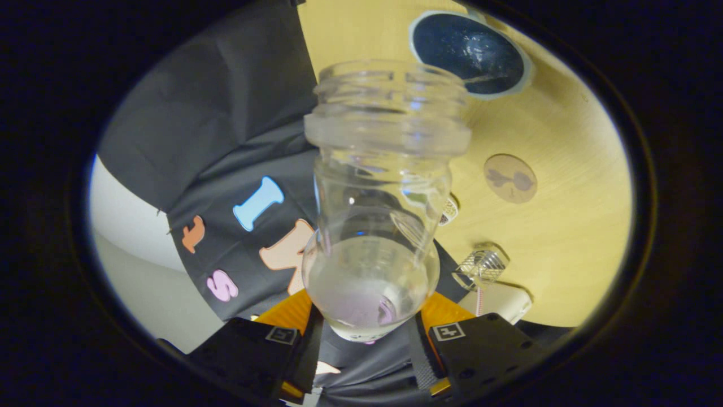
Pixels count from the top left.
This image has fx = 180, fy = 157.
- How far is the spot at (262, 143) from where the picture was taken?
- Roughly 32.6 in.
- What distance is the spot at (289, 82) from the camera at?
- It's 26.4 in away.
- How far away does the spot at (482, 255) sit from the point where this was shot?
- Around 12.7 in.
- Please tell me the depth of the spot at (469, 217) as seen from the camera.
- Maybe 14.3 in.
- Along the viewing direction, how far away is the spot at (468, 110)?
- About 6.7 in.
